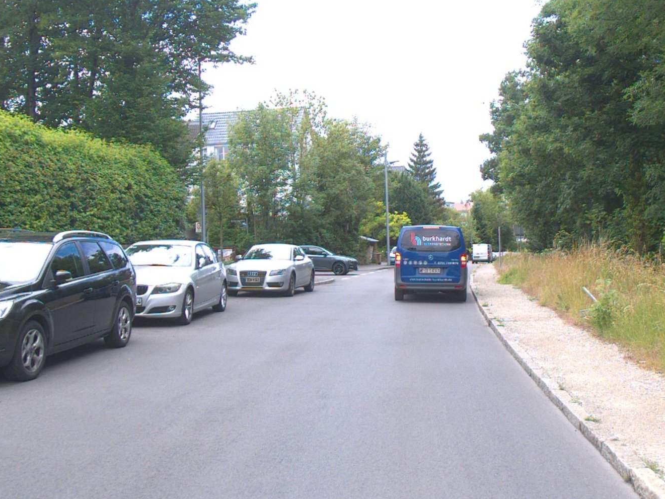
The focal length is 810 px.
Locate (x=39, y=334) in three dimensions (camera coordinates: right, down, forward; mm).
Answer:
(-3135, 869, 8994)

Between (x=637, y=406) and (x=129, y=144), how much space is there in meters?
19.7

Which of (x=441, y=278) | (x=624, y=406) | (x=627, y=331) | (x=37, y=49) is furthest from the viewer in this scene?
(x=37, y=49)

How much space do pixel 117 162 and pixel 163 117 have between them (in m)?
4.63

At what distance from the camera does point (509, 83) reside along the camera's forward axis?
71359mm

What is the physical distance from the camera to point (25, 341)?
344 inches

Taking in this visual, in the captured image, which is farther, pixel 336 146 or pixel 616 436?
pixel 336 146

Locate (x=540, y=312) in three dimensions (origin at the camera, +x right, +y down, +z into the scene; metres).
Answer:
(4.13, 1.20, 15.93)

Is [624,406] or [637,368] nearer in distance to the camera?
[624,406]

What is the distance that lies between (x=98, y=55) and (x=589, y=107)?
1545 centimetres

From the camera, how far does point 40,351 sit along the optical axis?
9.15 metres

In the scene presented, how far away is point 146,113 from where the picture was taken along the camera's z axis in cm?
2450

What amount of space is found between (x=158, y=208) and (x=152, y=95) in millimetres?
3918

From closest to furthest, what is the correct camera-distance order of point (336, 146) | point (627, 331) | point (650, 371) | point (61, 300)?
point (650, 371), point (61, 300), point (627, 331), point (336, 146)

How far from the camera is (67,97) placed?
2615 centimetres

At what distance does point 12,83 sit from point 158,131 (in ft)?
29.4

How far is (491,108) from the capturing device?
6967cm

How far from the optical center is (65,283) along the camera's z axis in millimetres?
9624

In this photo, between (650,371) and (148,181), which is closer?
(650,371)

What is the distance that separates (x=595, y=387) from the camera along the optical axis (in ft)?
26.2

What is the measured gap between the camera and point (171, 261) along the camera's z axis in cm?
1727

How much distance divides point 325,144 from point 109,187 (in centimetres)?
3319

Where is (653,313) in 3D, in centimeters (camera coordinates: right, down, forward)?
(411, 79, 1013)
